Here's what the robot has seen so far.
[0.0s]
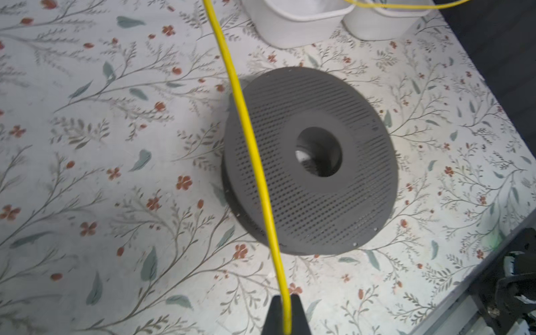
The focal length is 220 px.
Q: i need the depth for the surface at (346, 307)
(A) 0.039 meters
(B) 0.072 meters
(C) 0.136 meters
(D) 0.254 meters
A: (D)
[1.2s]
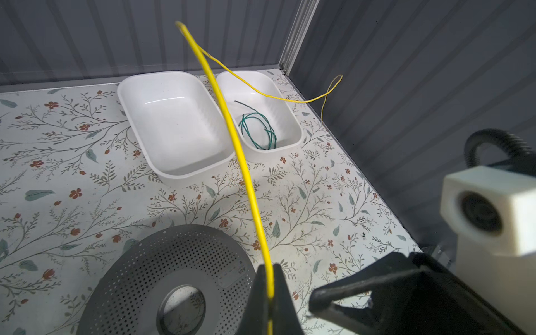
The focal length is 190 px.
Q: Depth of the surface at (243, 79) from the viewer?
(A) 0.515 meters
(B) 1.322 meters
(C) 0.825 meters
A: (A)
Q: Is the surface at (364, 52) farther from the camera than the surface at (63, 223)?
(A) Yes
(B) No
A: (A)
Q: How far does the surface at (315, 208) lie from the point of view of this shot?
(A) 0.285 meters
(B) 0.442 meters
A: (B)
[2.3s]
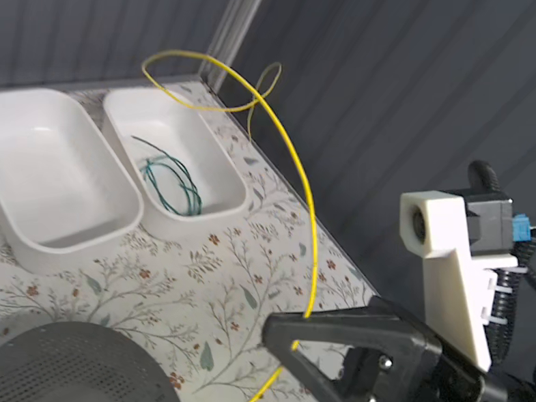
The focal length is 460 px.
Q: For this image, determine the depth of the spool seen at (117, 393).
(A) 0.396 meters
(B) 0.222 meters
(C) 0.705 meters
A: (A)
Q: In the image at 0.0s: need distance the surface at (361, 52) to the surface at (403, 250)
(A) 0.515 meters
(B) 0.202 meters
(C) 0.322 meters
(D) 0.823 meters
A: (C)
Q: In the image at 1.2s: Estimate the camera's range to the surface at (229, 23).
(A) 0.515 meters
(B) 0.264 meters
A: (A)
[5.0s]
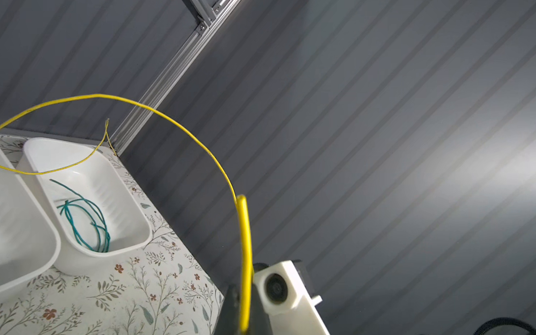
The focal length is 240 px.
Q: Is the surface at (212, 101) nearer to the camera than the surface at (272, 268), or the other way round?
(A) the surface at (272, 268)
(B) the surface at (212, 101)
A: (A)
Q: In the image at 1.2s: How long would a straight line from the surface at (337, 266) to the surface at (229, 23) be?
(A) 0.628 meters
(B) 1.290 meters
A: (A)
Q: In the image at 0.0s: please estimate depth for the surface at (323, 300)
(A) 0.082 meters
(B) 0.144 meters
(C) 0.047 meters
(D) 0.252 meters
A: (D)
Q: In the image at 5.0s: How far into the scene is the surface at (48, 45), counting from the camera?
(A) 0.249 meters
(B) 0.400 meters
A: (B)
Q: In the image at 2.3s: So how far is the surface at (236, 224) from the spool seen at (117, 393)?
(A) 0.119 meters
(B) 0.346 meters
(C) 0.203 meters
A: (B)
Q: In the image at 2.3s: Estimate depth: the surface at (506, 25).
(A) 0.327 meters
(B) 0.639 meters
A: (B)
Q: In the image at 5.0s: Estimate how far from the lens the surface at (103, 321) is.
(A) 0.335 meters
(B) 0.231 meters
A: (A)
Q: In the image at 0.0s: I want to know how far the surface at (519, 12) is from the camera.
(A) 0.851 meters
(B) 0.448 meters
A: (B)
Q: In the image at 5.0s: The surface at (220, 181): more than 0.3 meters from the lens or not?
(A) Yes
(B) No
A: (A)
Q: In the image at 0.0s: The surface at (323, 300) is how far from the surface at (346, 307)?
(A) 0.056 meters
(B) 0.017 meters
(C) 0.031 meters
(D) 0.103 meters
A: (C)
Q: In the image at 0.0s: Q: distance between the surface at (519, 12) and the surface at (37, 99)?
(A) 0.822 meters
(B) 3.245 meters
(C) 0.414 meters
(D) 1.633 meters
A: (A)
